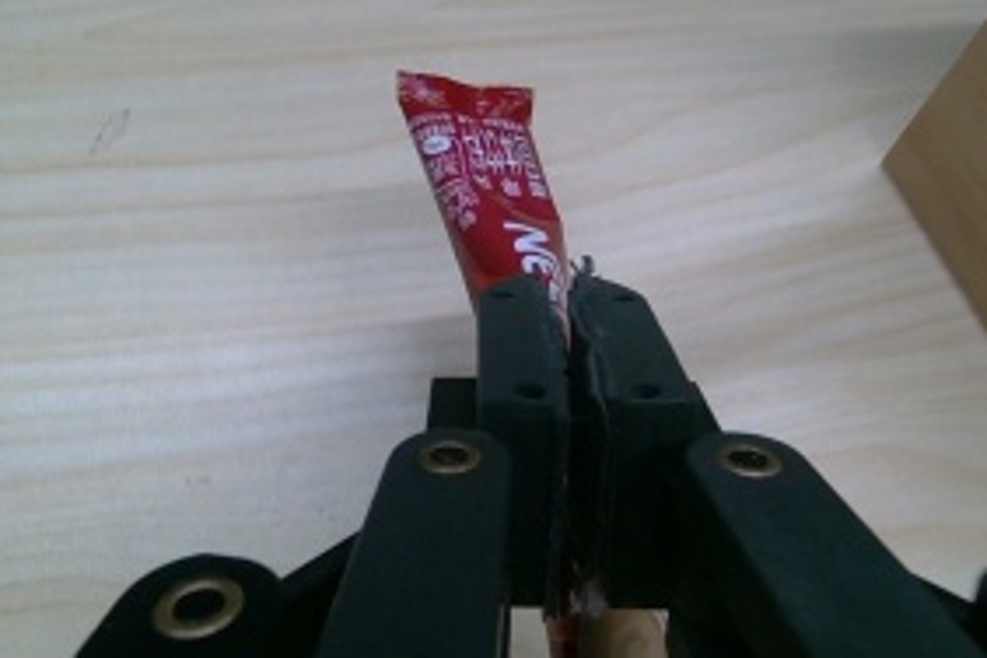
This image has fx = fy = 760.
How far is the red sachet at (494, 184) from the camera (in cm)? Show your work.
Real size ≈ 1.7 cm
Endpoints: (437, 199), (539, 174)
Apparent size = √((539 - 437)² + (199 - 174)²) = 105 px
Distance = focal length × real size / apparent size = 760 × 1.7 / 105 = 12.3 cm
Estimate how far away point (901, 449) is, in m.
0.163
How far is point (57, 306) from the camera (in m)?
0.165
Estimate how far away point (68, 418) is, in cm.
15.2
